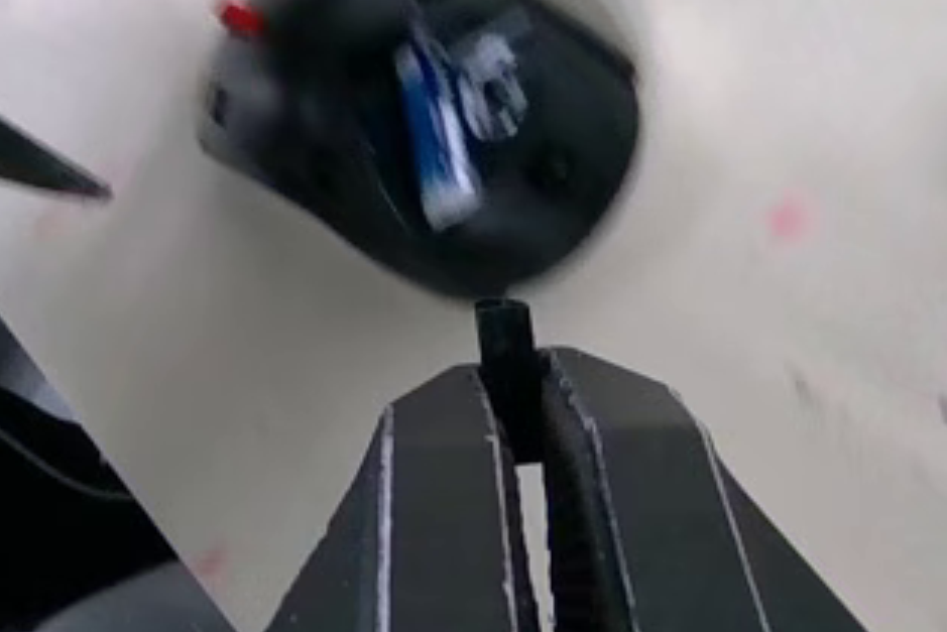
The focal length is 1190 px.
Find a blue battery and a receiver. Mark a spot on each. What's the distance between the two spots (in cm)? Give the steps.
Blue battery: at (434, 122), depth ≈ 21.7 cm
Receiver: at (500, 328), depth ≈ 10.2 cm
Offset across the image ≈ 3.7 cm
Depth offset = 21.7 − 10.2 = 11.5 cm
Straight-line distance = √(offset across the image² + depth offset²) = √(3.7² + 11.5²) = 12.1 cm
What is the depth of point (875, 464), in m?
0.175
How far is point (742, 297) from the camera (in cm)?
19.6
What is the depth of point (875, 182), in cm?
18.8
